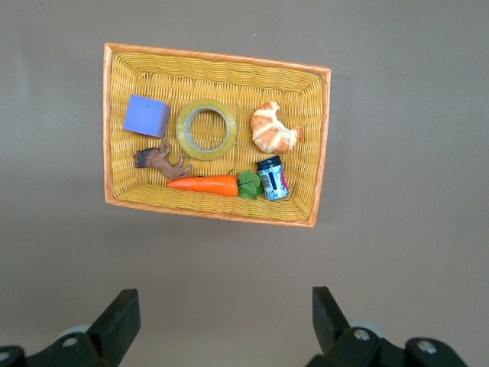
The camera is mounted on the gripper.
[request] If the carrot is to end up where the smooth purple cube at 148,115 is now, must it go left or right in the camera view?
Options: left | right
[reply] left
[request] In the camera view, which side of the croissant, right or left, faces away from the gripper?
Options: right | left
[reply] right
[request] If the arm slides the carrot to the right in the image, does that move it toward or away from the smooth purple cube at 148,115?
Options: away from | toward
[reply] away from
